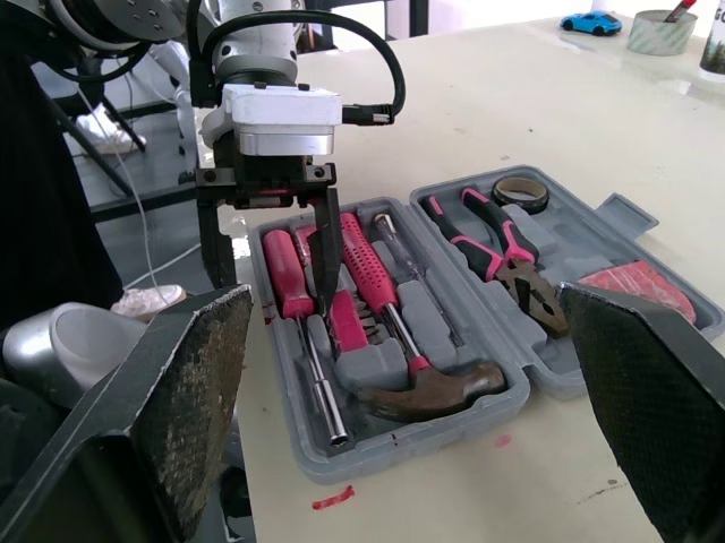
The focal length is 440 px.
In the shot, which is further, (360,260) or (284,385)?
(360,260)

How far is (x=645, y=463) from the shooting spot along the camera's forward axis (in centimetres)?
7.1

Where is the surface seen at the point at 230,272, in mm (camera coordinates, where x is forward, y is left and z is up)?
(261, 79, 0)

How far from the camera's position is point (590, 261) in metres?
0.284

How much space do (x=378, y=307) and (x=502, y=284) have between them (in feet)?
0.260

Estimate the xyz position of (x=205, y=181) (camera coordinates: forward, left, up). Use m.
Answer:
(0.235, 0.084, 0.048)

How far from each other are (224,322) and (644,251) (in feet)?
0.944

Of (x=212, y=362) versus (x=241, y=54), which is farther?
(x=241, y=54)

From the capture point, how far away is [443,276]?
28.1 cm

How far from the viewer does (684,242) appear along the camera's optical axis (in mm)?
321

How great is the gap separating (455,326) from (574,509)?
0.106 m

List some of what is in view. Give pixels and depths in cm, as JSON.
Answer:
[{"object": "grey plastic tool case", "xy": [436, 309], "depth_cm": 26.8}, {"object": "pink-red tape measure", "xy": [634, 284], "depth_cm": 26.4}, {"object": "dark tape roll", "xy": [537, 204], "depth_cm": 33.8}, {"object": "hammer", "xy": [442, 391], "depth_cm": 22.4}]

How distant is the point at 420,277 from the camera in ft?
0.955

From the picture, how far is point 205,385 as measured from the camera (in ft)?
0.242

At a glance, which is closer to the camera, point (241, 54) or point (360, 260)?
point (241, 54)

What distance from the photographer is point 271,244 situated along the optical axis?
318mm

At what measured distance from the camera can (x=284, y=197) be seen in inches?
10.03
